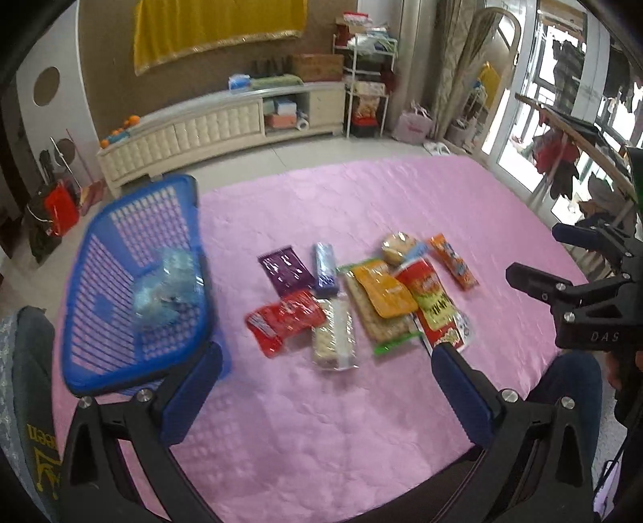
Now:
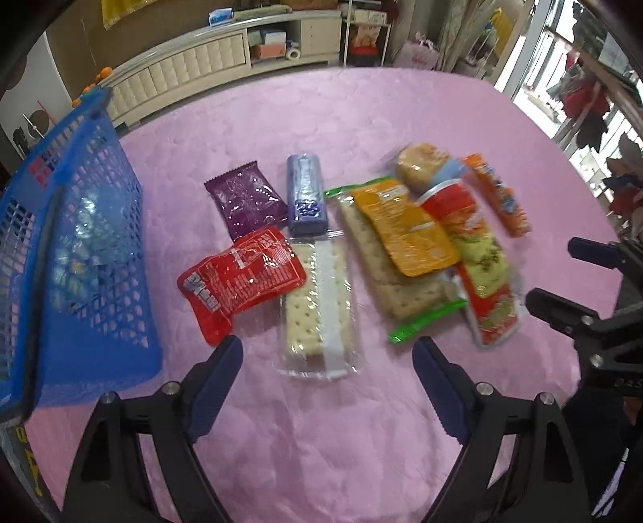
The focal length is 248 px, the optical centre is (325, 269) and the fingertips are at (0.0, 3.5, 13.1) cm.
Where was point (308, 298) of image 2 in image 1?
[327, 329]
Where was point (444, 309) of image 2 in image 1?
[408, 337]
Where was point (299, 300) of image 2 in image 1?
[322, 330]
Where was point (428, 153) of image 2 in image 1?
[403, 241]
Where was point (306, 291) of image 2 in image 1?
[326, 325]
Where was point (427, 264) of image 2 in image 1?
[396, 311]
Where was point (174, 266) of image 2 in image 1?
[239, 309]
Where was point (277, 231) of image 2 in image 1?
[308, 292]
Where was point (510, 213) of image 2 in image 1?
[460, 274]
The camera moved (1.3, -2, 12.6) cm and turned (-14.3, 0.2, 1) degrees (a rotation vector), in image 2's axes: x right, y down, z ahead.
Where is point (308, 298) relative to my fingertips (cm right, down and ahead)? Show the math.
Same point in image 1: (327, 329)
Lens distortion: small
With the camera's turn undone = (327, 329) rotated by (14.3, -0.2, -1) degrees = (327, 266)
Disparity in y = 266 - 298 = -32 px
Pixels from centre = 266 - 269 = -3 px
Depth = (focal length × move down - pixels from centre × move ahead) / disparity = (248 × (-2) - (-3) × 12.6) / (-32) = (-496 - (-37.8)) / (-32) = -458.2 / (-32) = 14.3 cm
Right of the camera = (x - centre x) × depth / focal length = (308 - 325) × 14.3 / 248 = -1.0 cm
Down from the camera = (y - centre y) × depth / focal length = (298 - 269) × 14.3 / 248 = 1.7 cm
Offset = (right, down, depth) - fingertips = (-1.0, 1.7, 14.3) - (0.0, 3.5, 13.1) = (-1.0, -1.8, 1.2) cm
Between the fingers? no
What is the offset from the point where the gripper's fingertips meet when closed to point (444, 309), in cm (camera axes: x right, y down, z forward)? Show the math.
Same point in image 1: (408, 337)
Lens distortion: too large to triangulate
Estimated depth ≈ 16.0 cm
Right of the camera ≈ 8.5 cm
Down from the camera ≈ 2.8 cm
Offset = (right, down, depth) - fingertips = (8.5, 2.8, 16.0) - (0.0, 3.5, 13.1) = (8.5, -0.7, 2.9) cm
Between the fingers? no
